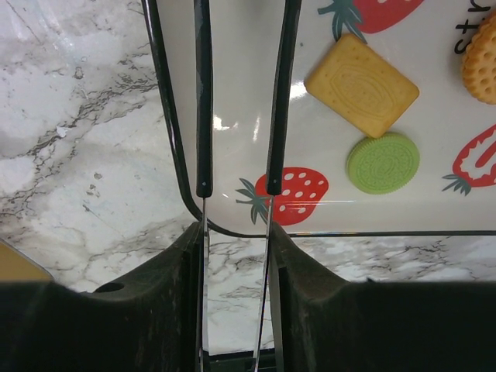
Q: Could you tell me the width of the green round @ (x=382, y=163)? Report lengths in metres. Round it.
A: 0.05m.
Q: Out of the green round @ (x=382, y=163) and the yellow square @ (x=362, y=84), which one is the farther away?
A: The green round.
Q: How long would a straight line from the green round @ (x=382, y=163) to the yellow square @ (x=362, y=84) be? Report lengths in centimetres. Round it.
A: 6cm.
